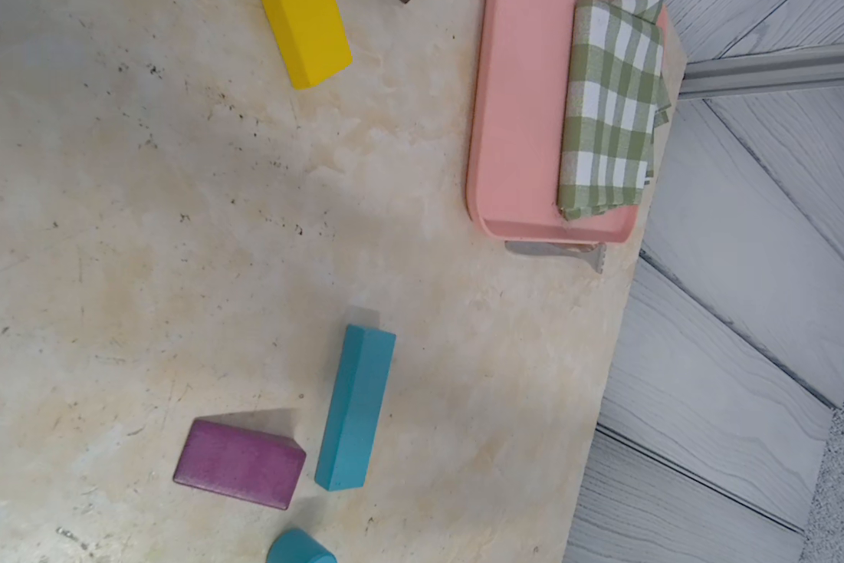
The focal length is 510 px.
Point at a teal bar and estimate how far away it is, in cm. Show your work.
Position in the image: (368, 350)
Edge pixels: (337, 490), (372, 329)
Size in the image = √((372 − 337)² + (490 − 329)²) = 165 px
Physical size ≈ 9.1 cm
Depth = focal length × physical size ÷ size in the image = 510 × 9.1 ÷ 165 = 28.1 cm
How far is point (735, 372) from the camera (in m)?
0.597
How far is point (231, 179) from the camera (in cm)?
23.2
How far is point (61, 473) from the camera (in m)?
0.204
